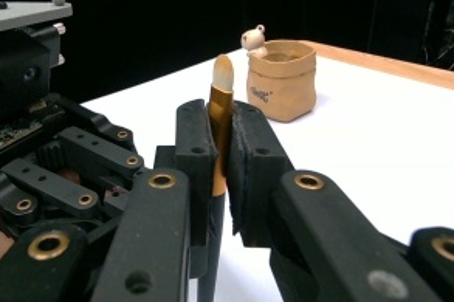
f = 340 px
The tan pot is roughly 0.08 meters across.
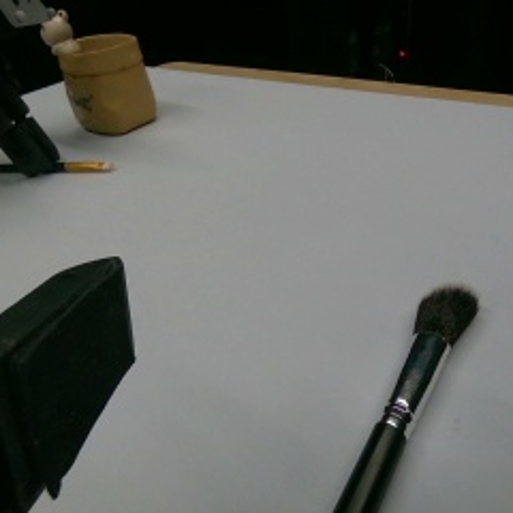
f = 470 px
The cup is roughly 0.07 meters across.
